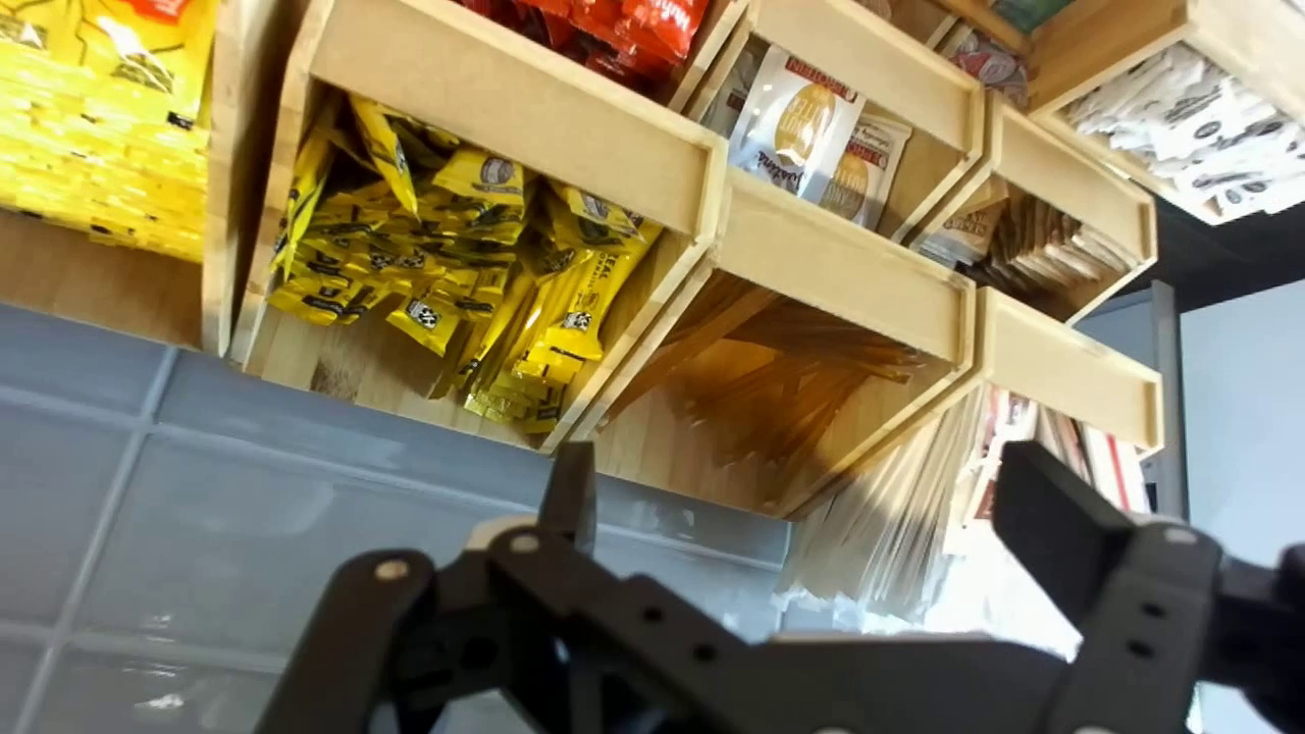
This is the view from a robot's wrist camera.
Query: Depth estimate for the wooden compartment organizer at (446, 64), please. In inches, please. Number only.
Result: 10.6
